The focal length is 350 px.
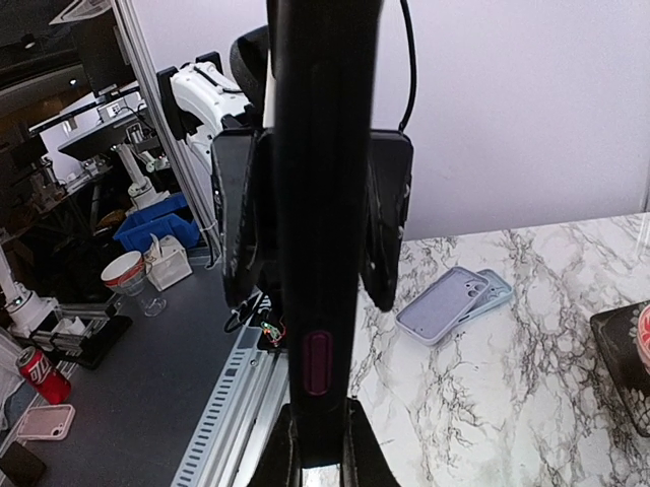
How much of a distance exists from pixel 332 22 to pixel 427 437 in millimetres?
405

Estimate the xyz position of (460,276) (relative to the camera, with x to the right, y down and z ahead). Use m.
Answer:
(0.225, 0.055, 0.517)

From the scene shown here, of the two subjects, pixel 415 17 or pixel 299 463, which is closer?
pixel 299 463

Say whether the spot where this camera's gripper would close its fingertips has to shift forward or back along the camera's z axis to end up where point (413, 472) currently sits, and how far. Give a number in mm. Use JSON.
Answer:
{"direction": "forward", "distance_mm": 212}

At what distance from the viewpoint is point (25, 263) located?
1655 millimetres

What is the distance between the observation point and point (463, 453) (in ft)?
1.00

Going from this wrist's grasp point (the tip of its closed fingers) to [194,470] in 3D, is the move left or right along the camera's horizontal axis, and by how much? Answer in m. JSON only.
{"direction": "left", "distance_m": 0.157}

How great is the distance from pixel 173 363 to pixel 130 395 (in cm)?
9.7

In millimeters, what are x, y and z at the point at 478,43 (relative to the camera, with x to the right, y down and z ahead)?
(274, -335, 484)

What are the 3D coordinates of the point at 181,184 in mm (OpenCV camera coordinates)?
(-301, -127, 734)

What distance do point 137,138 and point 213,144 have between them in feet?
2.93

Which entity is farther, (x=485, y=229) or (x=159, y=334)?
(x=485, y=229)

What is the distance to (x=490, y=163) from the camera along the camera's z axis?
59.5 cm

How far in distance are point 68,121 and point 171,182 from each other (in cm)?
302.0

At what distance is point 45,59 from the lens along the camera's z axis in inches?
124.62

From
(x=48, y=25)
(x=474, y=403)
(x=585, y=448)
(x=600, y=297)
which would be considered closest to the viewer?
(x=585, y=448)

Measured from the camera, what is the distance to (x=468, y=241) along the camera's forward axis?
61.4 centimetres

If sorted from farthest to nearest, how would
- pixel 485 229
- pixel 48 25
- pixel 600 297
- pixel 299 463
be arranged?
1. pixel 48 25
2. pixel 485 229
3. pixel 600 297
4. pixel 299 463

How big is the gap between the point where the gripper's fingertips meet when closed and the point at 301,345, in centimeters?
4.7

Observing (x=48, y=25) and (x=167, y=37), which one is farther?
(x=48, y=25)

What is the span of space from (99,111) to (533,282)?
14.110 ft

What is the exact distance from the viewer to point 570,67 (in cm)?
46.0

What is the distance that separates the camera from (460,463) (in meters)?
0.30

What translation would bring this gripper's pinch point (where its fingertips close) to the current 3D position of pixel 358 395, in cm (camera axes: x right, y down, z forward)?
(5.1, 14.4, 32.0)

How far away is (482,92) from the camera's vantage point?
0.53 m

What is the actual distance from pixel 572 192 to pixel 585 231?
0.10 meters

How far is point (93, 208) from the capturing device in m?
2.95
